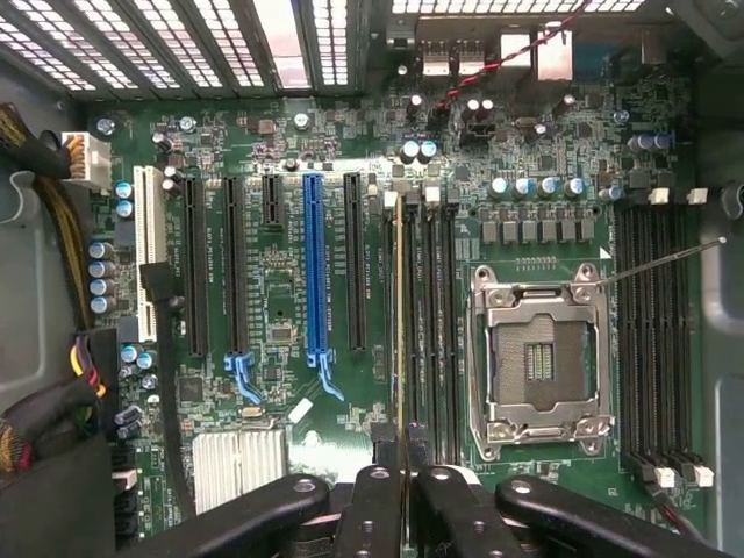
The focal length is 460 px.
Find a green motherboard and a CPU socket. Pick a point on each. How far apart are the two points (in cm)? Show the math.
Green motherboard: pixel (247, 156), depth ≈ 23.7 cm
CPU socket: pixel (538, 377), depth ≈ 24.1 cm
Gap in the image plane ≈ 19.1 cm
Depth gap = 24.1 - 23.7 = 0.4 cm
Distance = √(gap in the image plane² + depth gap²) = √(19.1² + 0.4²) = 19.1 cm
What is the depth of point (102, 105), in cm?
23.3
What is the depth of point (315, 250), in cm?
23.1
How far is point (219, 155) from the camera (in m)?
0.236
